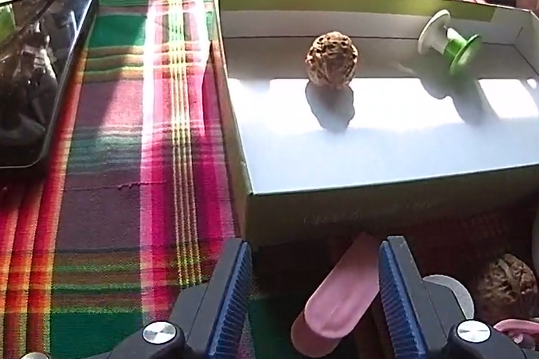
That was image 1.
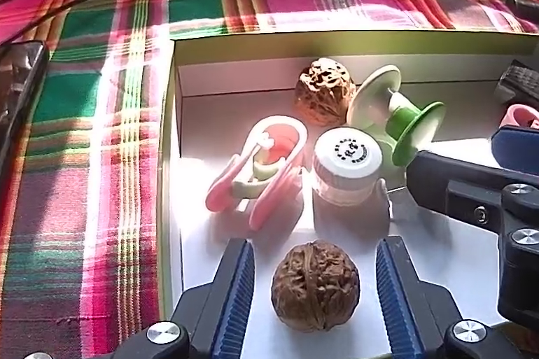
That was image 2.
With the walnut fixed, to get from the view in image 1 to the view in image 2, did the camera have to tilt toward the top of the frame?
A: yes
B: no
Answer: A
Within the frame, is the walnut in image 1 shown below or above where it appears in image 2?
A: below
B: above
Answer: B
